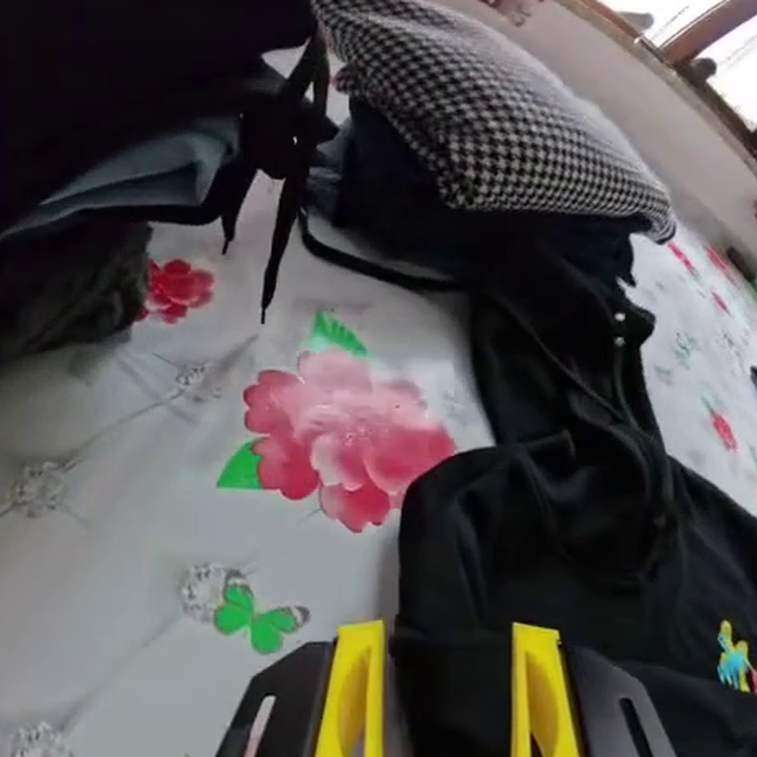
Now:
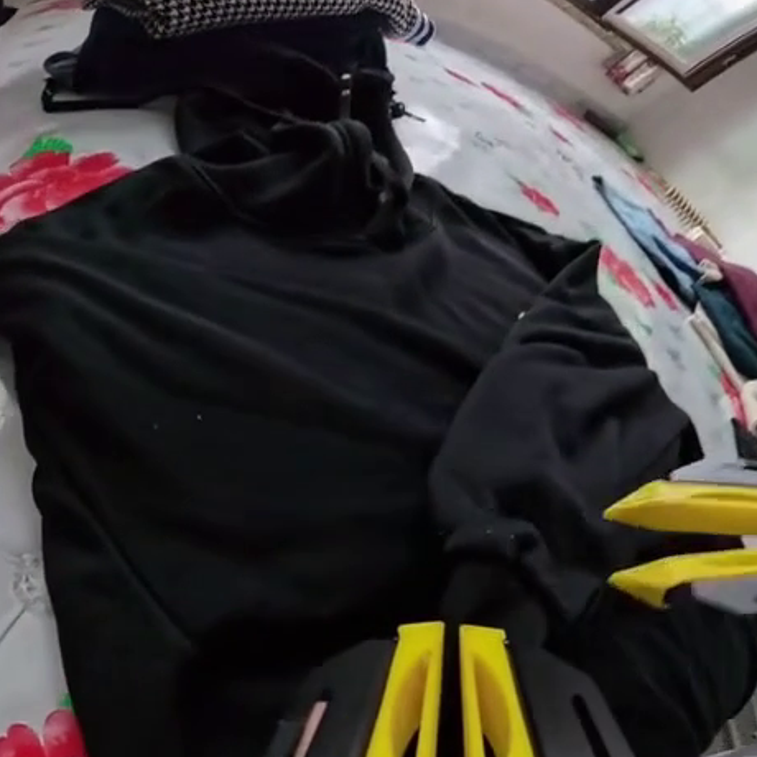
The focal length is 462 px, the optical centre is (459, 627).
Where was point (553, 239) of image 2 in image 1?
[749, 523]
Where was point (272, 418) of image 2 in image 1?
out of view
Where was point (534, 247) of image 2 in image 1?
[733, 532]
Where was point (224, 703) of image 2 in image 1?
out of view
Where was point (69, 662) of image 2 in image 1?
out of view
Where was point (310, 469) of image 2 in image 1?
out of view
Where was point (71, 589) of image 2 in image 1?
out of view
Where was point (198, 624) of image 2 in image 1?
out of view
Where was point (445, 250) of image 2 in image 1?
[682, 563]
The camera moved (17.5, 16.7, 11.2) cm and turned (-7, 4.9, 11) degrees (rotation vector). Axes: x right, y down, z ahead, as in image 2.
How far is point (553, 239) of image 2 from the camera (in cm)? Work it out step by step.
Match in image 1: (749, 523)
Lens distortion: too large to triangulate
Depth ≈ 38.8 cm
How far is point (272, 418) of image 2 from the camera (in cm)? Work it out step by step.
Match in image 1: out of view, so can't triangulate
Depth ≈ 19.5 cm
